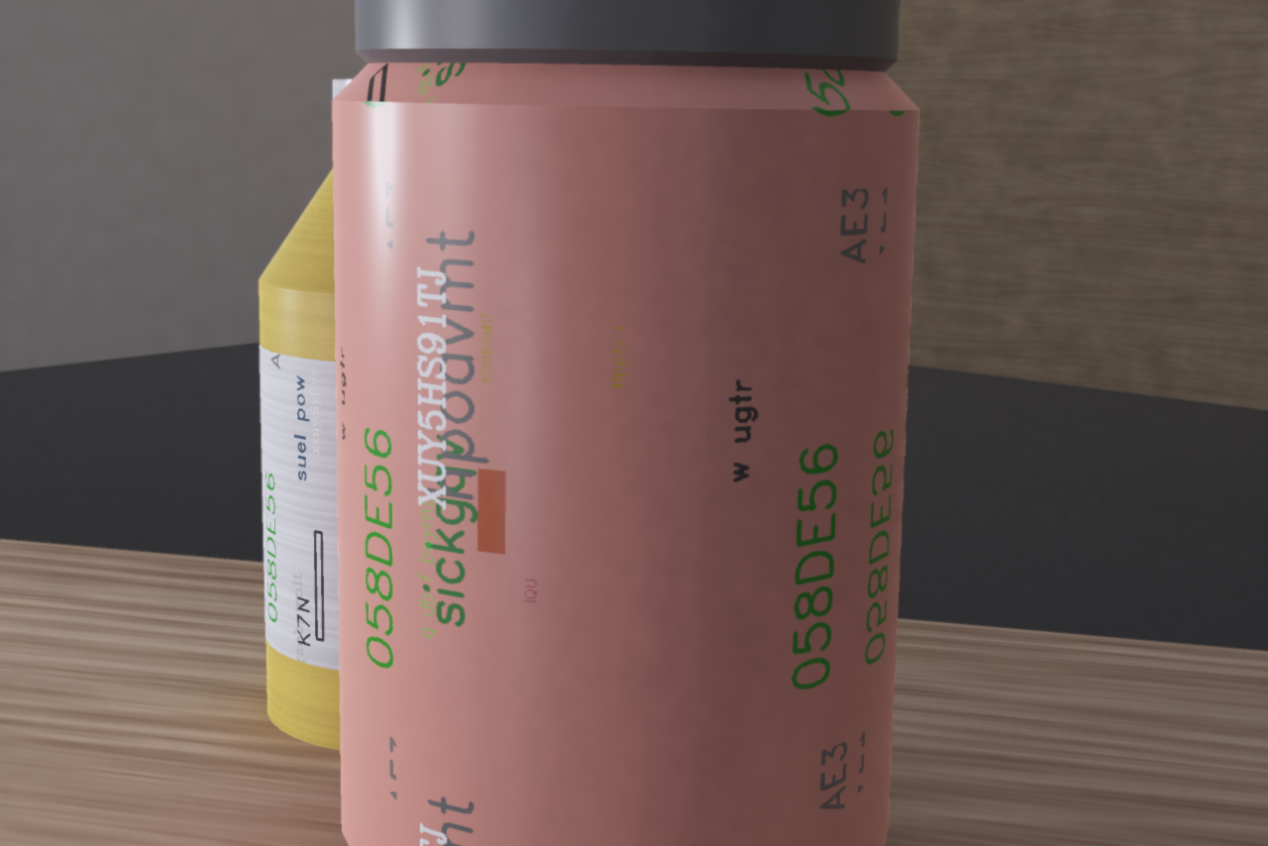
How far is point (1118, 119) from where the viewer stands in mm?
3183

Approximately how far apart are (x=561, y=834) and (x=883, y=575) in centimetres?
5.9

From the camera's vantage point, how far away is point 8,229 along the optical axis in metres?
3.23

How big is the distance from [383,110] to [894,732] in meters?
0.16

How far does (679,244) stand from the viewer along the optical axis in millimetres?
231

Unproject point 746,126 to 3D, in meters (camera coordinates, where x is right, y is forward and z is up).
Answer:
(0.014, 0.231, 0.037)

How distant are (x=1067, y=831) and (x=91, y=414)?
8.901 ft

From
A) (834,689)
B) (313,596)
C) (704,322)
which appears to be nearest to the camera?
(704,322)

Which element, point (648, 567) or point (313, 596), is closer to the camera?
point (648, 567)

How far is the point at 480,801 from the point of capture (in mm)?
248

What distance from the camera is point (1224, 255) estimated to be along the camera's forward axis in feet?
10.14

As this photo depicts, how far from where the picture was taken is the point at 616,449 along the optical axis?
0.23m

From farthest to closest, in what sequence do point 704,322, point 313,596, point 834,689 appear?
point 313,596 > point 834,689 > point 704,322

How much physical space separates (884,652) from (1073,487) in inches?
88.10

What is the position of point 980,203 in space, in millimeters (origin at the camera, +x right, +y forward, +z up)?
(638, 3382, 404)

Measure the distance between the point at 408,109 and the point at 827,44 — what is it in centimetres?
5.5

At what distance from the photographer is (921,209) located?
11.367 feet

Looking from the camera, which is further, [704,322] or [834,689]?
[834,689]

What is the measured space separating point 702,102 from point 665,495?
50 mm

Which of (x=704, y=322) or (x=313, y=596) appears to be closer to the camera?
(x=704, y=322)

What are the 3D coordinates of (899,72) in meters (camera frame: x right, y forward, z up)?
(0.501, 3.459, 0.660)

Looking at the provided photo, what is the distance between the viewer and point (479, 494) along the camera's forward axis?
0.789 feet

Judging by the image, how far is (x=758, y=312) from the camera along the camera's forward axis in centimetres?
23.6
